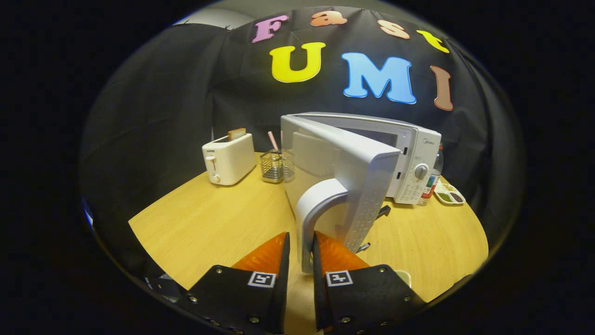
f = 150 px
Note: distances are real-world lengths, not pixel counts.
The estimated distance from pixel (273, 150) to pixel (200, 180) is 36 cm.
From the viewpoint of this photo, pixel (192, 95) is 62 cm away.
Between pixel (389, 256) and pixel (273, 150), the one closer to the camera is pixel (389, 256).
The depth offset of pixel (200, 180) relative to pixel (428, 208) is 22 cm.
The estimated depth of pixel (386, 249) from the camera is 24 cm.
Seen from the camera, pixel (216, 92) lies at a depth of 75 cm.
The 3D distance between pixel (386, 249) and pixel (389, 256) comes to 2 cm.
